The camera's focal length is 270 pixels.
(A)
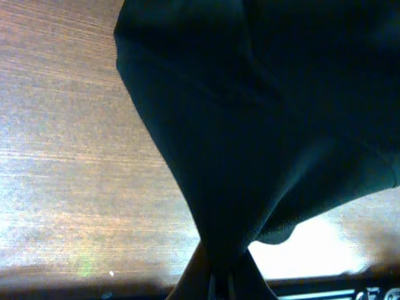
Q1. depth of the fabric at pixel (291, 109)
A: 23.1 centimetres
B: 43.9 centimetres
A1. A: 23.1 centimetres

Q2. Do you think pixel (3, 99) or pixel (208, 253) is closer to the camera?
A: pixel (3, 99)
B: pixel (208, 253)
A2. B: pixel (208, 253)

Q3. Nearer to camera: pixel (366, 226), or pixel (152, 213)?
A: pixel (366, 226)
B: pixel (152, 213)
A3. B: pixel (152, 213)

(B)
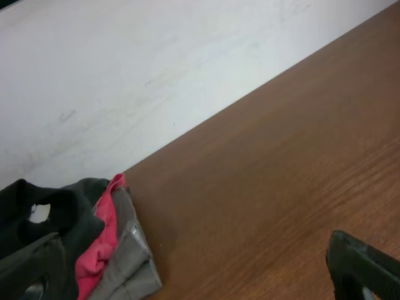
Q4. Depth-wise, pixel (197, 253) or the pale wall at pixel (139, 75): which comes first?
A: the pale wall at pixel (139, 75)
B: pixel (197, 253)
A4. B: pixel (197, 253)

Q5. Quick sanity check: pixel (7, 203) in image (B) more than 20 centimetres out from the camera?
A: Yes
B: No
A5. A: Yes

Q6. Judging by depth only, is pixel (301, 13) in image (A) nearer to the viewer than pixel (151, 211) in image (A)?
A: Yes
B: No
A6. A: Yes

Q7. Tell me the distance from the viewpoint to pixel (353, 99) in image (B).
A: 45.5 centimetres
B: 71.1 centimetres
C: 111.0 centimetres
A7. A: 45.5 centimetres

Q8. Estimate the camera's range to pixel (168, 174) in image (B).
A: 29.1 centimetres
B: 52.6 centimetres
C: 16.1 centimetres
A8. B: 52.6 centimetres

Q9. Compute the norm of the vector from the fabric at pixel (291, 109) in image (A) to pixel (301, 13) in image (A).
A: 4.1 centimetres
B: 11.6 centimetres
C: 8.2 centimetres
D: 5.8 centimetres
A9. C: 8.2 centimetres

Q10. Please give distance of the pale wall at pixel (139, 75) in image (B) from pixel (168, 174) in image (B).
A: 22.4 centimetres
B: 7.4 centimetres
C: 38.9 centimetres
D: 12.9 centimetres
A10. A: 22.4 centimetres

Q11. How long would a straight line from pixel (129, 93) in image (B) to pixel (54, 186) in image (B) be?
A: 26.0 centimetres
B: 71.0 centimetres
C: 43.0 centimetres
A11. A: 26.0 centimetres

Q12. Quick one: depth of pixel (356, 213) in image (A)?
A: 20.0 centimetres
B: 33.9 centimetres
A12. B: 33.9 centimetres

